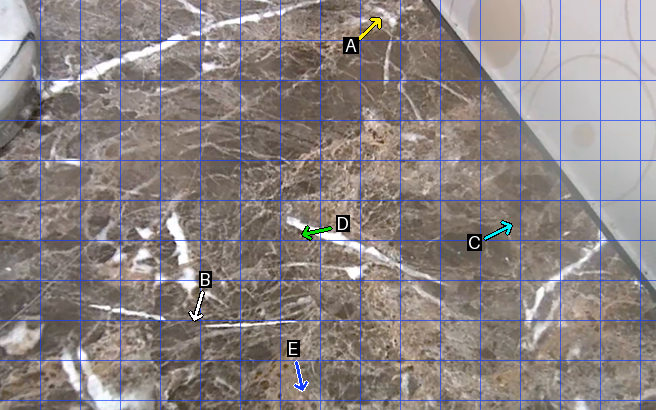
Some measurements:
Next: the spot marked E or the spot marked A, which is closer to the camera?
the spot marked E
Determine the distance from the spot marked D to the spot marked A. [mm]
181 millimeters
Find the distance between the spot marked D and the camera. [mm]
254 millimeters
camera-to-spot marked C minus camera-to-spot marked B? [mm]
82 millimeters
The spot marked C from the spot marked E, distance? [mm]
157 millimeters
